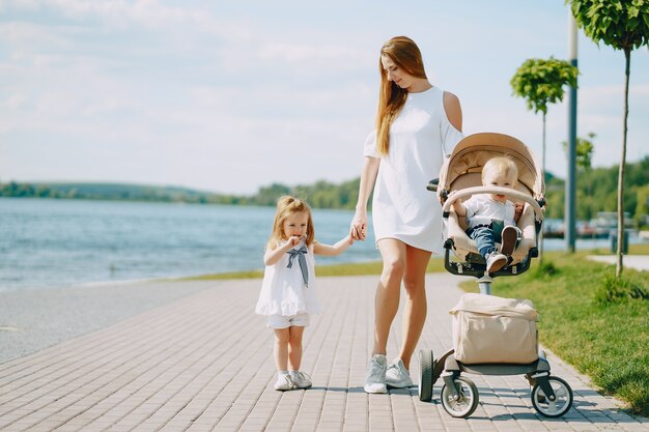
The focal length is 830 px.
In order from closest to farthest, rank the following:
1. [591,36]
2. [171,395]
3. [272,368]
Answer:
[171,395], [272,368], [591,36]

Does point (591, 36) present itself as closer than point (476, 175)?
No

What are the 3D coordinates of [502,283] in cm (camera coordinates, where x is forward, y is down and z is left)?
(1512, 122, -323)

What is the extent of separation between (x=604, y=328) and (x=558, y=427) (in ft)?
12.1

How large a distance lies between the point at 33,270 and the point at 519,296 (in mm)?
20848

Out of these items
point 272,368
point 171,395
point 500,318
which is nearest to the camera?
point 500,318

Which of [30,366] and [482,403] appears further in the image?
[30,366]

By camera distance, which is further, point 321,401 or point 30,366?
point 30,366

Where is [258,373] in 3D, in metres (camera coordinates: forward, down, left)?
(6.81, 1.29, 0.54)

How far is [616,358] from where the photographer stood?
6.84m

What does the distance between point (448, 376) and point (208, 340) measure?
4237 mm

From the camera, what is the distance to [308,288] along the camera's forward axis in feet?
20.0

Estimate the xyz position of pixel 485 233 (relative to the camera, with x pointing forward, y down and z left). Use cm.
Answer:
(513, 11, -99)

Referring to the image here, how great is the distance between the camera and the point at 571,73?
52.3 ft

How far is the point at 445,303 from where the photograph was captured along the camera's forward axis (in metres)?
12.9

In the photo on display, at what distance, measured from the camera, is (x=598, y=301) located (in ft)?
31.8

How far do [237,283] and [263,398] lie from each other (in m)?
12.5

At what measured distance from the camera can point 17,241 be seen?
50438 mm

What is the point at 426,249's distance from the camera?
591cm

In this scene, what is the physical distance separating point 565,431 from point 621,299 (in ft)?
16.4

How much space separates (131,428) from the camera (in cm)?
492

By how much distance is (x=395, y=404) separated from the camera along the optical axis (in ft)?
18.0

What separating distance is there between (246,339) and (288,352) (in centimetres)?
275
